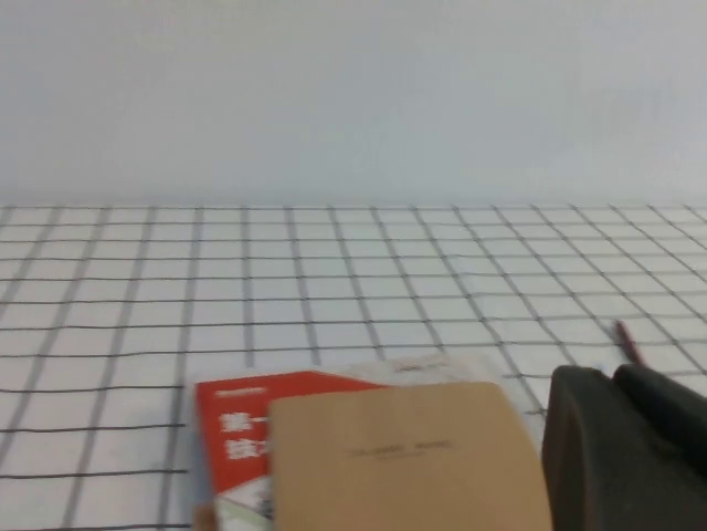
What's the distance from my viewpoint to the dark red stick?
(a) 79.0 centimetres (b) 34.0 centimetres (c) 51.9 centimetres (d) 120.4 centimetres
(c) 51.9 centimetres

